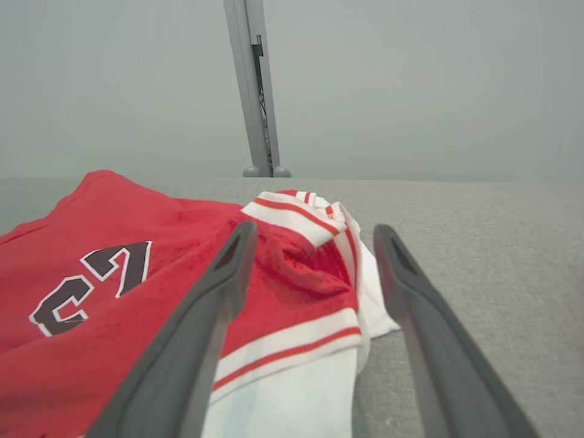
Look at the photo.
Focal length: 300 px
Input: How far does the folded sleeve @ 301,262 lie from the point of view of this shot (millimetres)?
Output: That's 138 mm.
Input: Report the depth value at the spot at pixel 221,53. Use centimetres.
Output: Roughly 56.0 cm from the viewpoint.
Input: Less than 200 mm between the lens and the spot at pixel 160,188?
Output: No.
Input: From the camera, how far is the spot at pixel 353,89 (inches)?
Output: 21.8 in from the camera.
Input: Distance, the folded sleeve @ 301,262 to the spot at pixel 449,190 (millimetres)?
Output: Around 267 mm, point to point.
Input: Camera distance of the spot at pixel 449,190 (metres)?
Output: Looks like 0.330 m.
